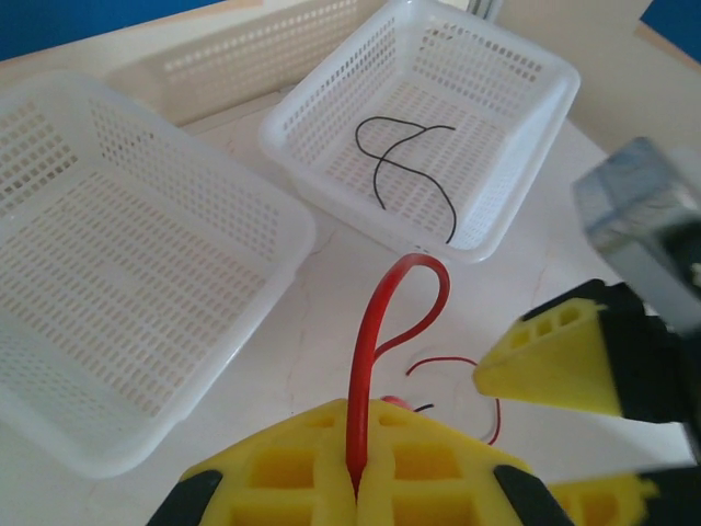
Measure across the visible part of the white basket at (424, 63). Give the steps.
Actual size ≈ 26.6 cm
Edges: (319, 66), (530, 184)
Size in the image = √((530 − 319)² + (184 − 66)²) = 242 px
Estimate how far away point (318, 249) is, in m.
0.495
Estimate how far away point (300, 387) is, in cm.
42.3
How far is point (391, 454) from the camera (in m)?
0.069
